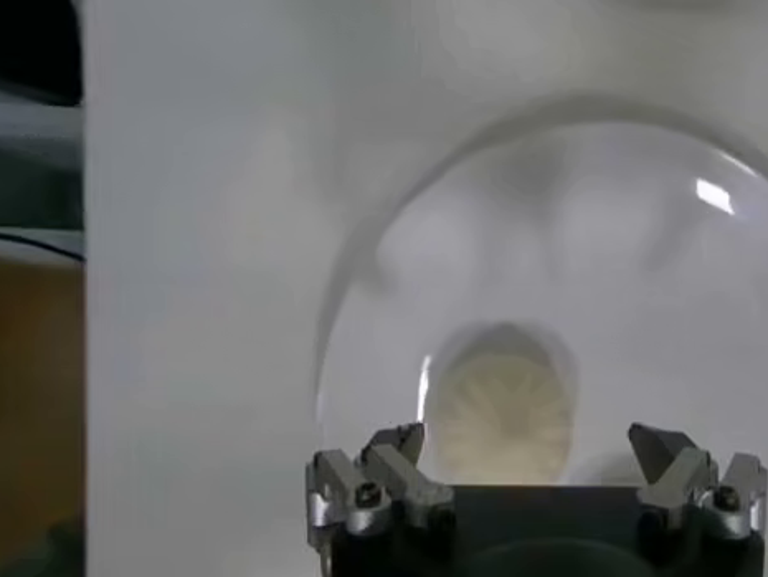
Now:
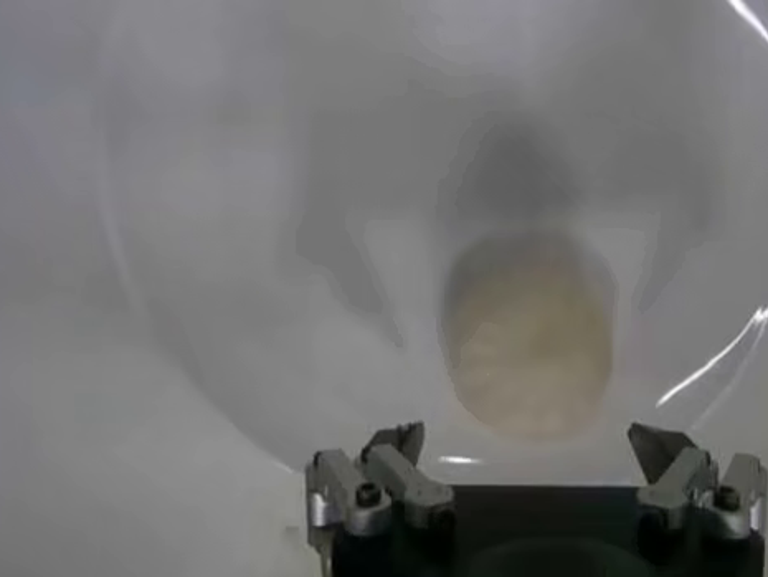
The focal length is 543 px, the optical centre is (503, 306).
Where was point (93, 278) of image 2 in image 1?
[280, 479]
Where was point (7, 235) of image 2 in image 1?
[222, 445]
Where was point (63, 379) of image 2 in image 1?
[248, 560]
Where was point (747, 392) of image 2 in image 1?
out of view
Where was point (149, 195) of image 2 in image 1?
[334, 419]
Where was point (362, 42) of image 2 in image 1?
[508, 301]
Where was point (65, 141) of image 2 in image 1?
[273, 373]
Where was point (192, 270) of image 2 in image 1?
hidden
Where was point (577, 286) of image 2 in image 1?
hidden
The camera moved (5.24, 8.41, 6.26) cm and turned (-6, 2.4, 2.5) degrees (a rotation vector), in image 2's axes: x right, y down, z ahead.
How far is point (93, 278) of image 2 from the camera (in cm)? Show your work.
In image 1: (280, 479)
Lens distortion: small
With the camera's turn undone = (280, 479) rotated by (6, -2.4, -2.5) degrees = (266, 430)
Shift in x = 266 - 93 = 173 px
Pixels from centre = 266 - 503 = -237 px
Depth = (focal length * move right - pixels from centre * move ahead) / shift = (543 * 5.24 - (-237) * 6.26) / 173 = (2845.32 - (-1483.62)) / 173 = 4328.94 / 173 = 25.0 cm
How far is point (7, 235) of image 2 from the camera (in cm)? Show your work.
In image 1: (222, 445)
Lens distortion: small
With the camera's turn undone = (222, 445) rotated by (6, -2.4, -2.5) degrees = (204, 401)
Shift in x = 204 - 7 = 197 px
Pixels from centre = 204 - 503 = -299 px
Depth = (focal length * move right - pixels from centre * move ahead) / shift = (543 * 5.24 - (-299) * 6.26) / 197 = (2845.32 - (-1871.74)) / 197 = 4717.06 / 197 = 23.9 cm
